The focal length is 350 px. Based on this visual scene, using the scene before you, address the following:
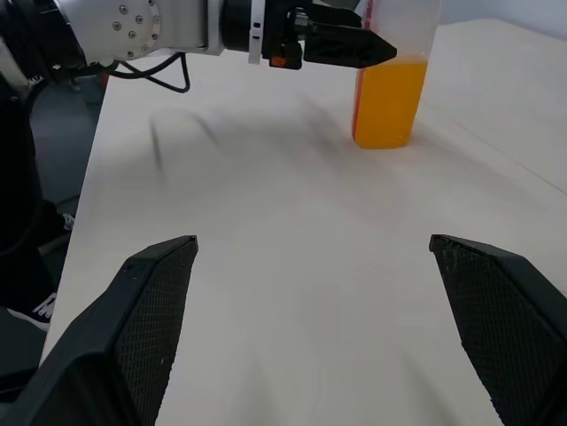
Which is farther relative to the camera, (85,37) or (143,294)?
(85,37)

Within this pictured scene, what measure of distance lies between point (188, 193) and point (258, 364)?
0.17 metres

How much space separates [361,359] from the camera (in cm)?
17.9

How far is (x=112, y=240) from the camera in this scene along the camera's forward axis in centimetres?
25.8

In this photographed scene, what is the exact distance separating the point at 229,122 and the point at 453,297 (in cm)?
34.7

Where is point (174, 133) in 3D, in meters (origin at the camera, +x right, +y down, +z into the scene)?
(-0.115, -0.087, 0.380)

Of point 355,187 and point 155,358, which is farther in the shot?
point 355,187

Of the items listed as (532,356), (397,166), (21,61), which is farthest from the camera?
(397,166)

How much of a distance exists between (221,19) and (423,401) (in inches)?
11.61

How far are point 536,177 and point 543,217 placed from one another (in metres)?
0.06

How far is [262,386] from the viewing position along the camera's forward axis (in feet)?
0.56

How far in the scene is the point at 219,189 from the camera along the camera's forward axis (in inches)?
11.89

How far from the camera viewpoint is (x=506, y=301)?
0.07m

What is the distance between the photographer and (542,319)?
6.1 centimetres

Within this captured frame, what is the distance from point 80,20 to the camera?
249 millimetres

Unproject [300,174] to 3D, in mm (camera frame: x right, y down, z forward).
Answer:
(19, -35, 316)

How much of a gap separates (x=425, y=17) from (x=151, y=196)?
26.6cm

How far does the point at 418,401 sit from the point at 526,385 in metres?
0.11

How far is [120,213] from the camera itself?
0.926 ft

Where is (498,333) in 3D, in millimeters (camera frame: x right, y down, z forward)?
(46, 25, 72)

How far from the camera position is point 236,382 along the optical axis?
17.3 cm

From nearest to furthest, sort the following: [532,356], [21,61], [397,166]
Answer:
[532,356]
[21,61]
[397,166]

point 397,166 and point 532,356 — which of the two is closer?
point 532,356
